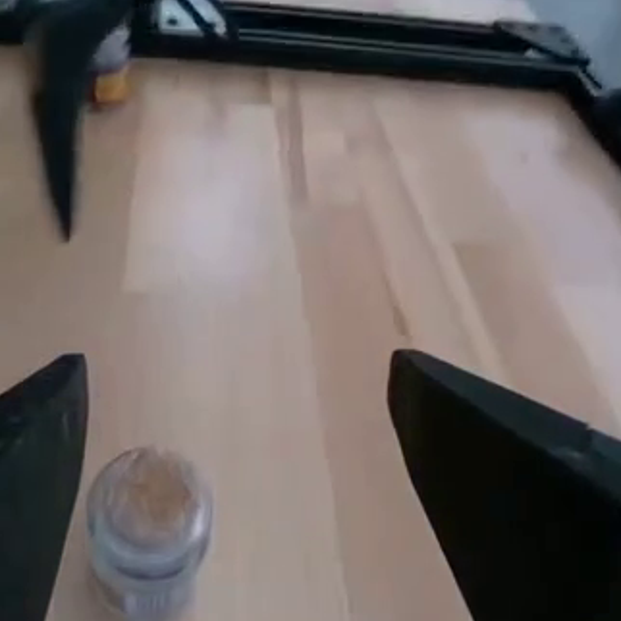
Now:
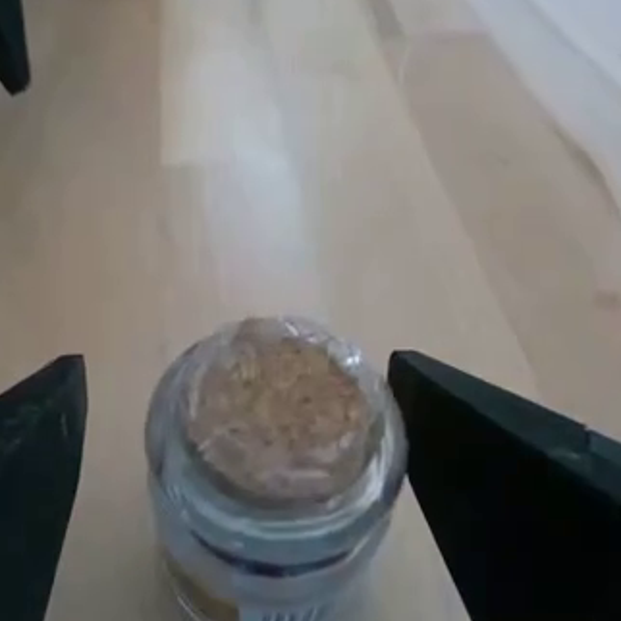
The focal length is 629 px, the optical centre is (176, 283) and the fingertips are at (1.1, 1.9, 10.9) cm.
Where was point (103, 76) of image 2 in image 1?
[89, 205]
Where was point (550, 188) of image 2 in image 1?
[373, 342]
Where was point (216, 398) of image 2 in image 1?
[126, 493]
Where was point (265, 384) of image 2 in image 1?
[147, 487]
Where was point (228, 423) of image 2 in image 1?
[126, 506]
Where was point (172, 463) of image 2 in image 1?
[98, 524]
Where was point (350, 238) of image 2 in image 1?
[235, 365]
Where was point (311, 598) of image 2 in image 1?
[161, 593]
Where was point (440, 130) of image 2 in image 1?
[314, 285]
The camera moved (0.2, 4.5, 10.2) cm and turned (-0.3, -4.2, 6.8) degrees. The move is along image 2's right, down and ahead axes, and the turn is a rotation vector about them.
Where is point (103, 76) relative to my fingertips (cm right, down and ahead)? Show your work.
In image 1: (89, 205)
Lens distortion: small
Without the rotation = (89, 205) rotated by (0.3, 4.2, -6.8) degrees = (127, 210)
Shift in y = 210 - 76 = 134 px
Pixels from centre = 210 - 283 = -73 px
Depth = (focal length * move down - pixels from centre * move ahead) / shift = (629 * 4.5 - (-73) * 10.2) / 134 = (2830.5 - (-744.6)) / 134 = 3575.1 / 134 = 26.7 cm
Right of the camera = (x - centre x) * depth / focal length = (103 - 176) * 26.7 / 629 = -3.1 cm
Down from the camera = (y - centre y) * depth / focal length = (76 - 283) * 26.7 / 629 = -8.8 cm
Offset = (right, down, depth) - fingertips = (-3.1, -8.8, 26.7) - (1.1, 1.9, 10.9) = (-4.2, -10.7, 15.8) cm
Would the fingertips close on that exact spot? no
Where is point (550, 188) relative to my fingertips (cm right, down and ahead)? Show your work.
In image 1: (373, 342)
Lens distortion: small
Without the rotation = (373, 342) rotated by (0.3, 4.2, -6.8) degrees = (430, 313)
Shift in y = 313 - 188 = 125 px
Pixels from centre = 313 - 283 = 30 px
Depth = (focal length * move down - pixels from centre * move ahead) / shift = (629 * 4.5 - 30 * 10.2) / 125 = (2830.5 - 306) / 125 = 2524.5 / 125 = 20.2 cm
Right of the camera = (x - centre x) * depth / focal length = (550 - 176) * 20.2 / 629 = 12.0 cm
Down from the camera = (y - centre y) * depth / focal length = (188 - 283) * 20.2 / 629 = -3.1 cm
Offset = (right, down, depth) - fingertips = (12.0, -3.1, 20.2) - (1.1, 1.9, 10.9) = (10.9, -5.0, 9.3) cm
Would the fingertips close on that exact spot? no
